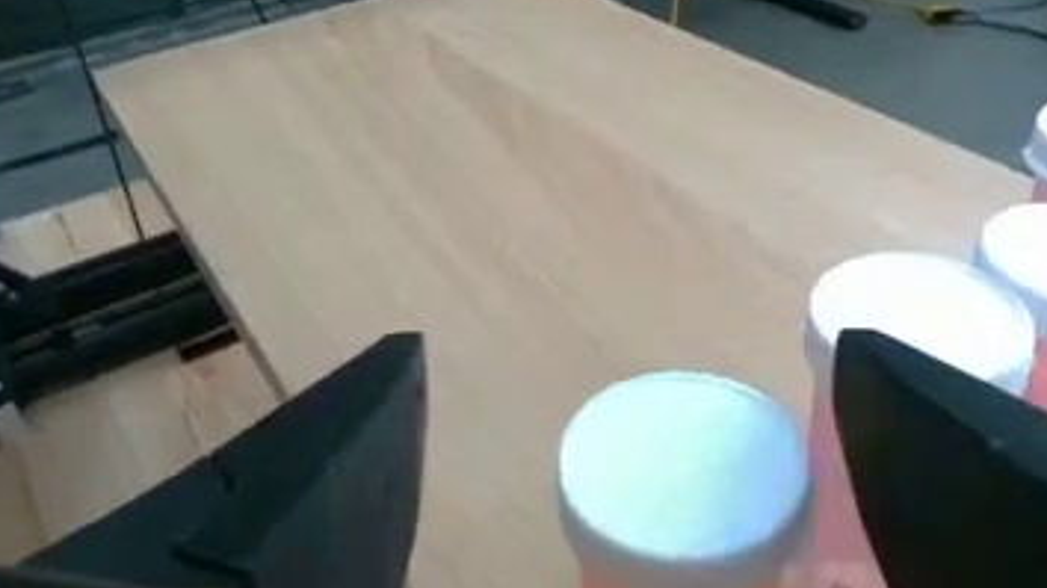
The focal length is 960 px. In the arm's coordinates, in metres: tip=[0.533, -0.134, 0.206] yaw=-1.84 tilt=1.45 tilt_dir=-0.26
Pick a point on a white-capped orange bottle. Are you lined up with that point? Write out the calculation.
White-capped orange bottle: at (681, 533)
Going straight down, the gripper lands at: (647, 380)
Error right in the image ≈ 0.001 m
Error up in the image ≈ -0.019 m
Image right, in the arm's axes = (cos(yaw), sin(yaw)) = (cos(-1.84), sin(-1.84)) = (-0.266, -0.964)
Image up, in the arm's axes = (-sin(yaw), cos(yaw)) = (0.964, -0.266)
Move = error right × image right + error up × image up = 0.001 × (-0.266, -0.964) + (-0.019) × (0.964, -0.266) = (-0.019, 0.004) m
Target = tip + move = (0.533, -0.134) + (-0.019, 0.004) = (0.514, -0.130) m
Length of the move = √((-0.019)² + 0.004²) = 0.019 m
Lined up (within 0.02 m)? 0.019 < 0.02, so yes
